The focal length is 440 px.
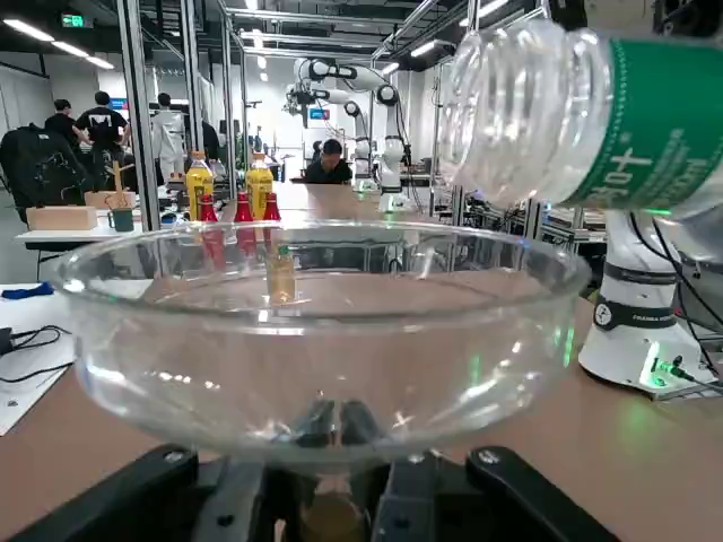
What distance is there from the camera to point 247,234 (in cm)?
20.5

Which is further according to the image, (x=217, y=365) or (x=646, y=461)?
(x=646, y=461)

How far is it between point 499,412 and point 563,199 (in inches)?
5.99

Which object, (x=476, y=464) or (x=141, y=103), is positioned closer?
(x=476, y=464)

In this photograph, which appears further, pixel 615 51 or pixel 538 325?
pixel 615 51

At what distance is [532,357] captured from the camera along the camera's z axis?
0.316ft

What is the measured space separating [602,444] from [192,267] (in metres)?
0.64

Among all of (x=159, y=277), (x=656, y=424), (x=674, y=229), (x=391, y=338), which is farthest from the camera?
(x=656, y=424)

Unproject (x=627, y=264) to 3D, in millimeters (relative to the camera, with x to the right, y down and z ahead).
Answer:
(442, -21, 729)

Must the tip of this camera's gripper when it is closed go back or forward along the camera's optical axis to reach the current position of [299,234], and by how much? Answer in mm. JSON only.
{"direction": "forward", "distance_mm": 58}

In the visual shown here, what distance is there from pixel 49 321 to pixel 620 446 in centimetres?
113.6

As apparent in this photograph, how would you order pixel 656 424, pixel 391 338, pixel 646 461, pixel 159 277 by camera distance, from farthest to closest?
1. pixel 656 424
2. pixel 646 461
3. pixel 159 277
4. pixel 391 338

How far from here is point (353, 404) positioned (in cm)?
8.4

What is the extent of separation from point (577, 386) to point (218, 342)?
0.81 m

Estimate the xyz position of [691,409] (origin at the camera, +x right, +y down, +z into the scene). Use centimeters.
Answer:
(53.1, 21.4, 70.3)

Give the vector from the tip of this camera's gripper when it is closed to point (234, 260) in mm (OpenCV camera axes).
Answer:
(-51, -58, 45)

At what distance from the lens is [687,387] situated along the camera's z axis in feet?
2.44

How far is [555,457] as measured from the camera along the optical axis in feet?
1.93

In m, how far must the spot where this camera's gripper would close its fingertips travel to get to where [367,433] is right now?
0.07

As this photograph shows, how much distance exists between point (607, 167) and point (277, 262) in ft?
0.51

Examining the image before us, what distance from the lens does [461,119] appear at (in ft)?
0.69

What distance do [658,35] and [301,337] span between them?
8.59 inches

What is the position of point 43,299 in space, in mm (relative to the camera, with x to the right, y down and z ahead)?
(-814, 57, 1105)

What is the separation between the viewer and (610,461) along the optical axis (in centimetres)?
58.2

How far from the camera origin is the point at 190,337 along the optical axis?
0.08 metres

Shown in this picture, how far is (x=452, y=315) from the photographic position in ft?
0.28

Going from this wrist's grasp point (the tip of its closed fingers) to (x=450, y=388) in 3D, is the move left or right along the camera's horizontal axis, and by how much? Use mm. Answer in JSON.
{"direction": "right", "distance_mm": 26}
